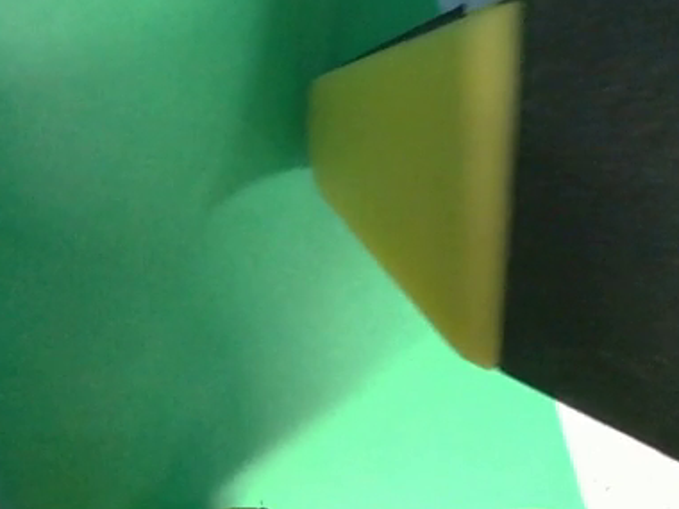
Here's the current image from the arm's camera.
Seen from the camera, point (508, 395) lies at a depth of 14 centimetres.
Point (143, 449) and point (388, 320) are 4 centimetres apart.
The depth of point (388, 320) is 12 centimetres.
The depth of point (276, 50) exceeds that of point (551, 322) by 3 centimetres.
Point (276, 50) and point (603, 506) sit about 15 centimetres from each other.
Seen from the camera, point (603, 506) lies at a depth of 18 centimetres.
